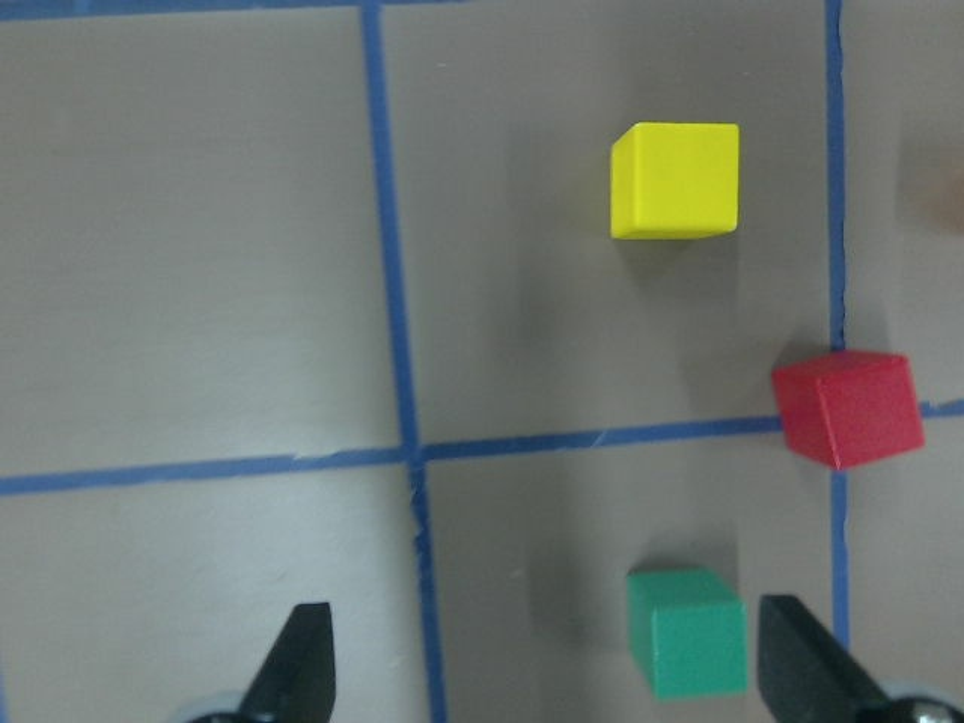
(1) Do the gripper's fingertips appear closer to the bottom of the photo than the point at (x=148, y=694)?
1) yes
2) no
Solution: 2)
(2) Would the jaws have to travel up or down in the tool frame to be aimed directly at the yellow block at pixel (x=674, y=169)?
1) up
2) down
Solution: 1)
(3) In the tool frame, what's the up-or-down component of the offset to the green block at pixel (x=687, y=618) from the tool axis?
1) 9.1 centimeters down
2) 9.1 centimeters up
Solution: 1)
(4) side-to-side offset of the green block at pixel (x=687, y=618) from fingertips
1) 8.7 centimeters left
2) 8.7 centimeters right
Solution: 2)
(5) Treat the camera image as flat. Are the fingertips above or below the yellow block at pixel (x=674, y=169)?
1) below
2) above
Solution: 1)
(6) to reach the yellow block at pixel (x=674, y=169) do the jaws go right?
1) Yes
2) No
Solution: 1)
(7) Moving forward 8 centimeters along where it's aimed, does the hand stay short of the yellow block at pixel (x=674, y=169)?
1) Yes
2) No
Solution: 1)
